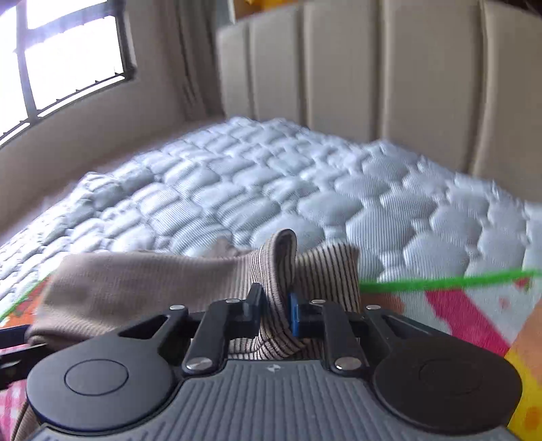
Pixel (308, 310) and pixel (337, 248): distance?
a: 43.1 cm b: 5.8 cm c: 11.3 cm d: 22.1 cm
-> b: 5.8 cm
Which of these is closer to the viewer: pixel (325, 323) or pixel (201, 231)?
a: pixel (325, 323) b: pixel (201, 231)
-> a: pixel (325, 323)
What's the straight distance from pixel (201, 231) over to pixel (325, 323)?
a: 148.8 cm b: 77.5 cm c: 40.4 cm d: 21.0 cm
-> d: 21.0 cm
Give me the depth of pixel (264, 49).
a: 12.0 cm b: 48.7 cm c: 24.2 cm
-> b: 48.7 cm
